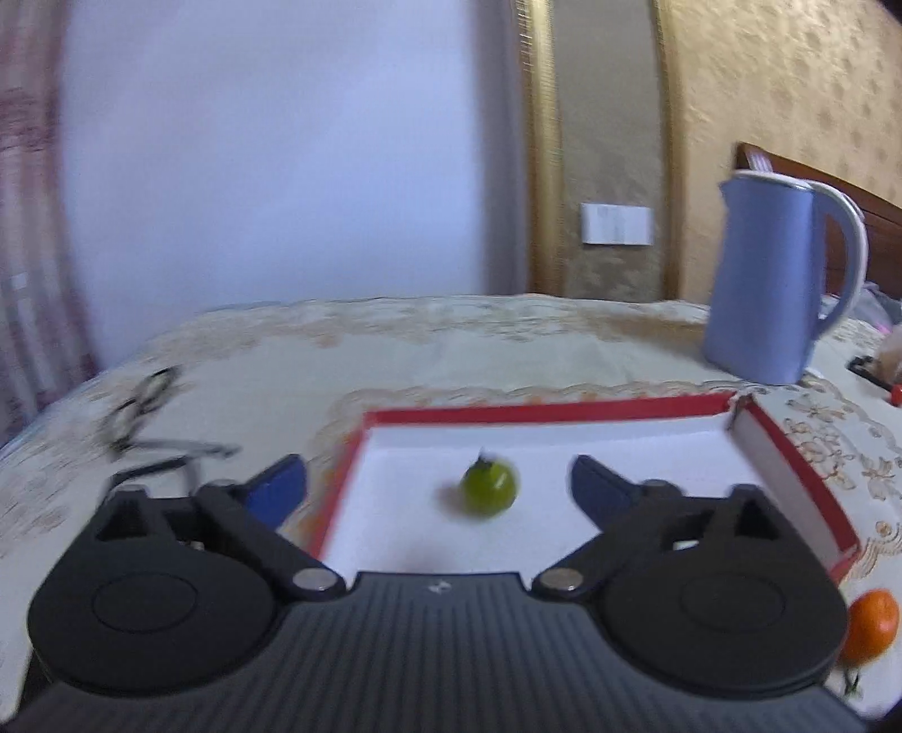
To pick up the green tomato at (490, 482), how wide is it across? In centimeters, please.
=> 3.4 cm
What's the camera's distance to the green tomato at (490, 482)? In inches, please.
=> 9.3 in
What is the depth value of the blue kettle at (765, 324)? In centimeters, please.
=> 35.2 cm
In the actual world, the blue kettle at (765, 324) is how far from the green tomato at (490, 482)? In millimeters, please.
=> 361 mm
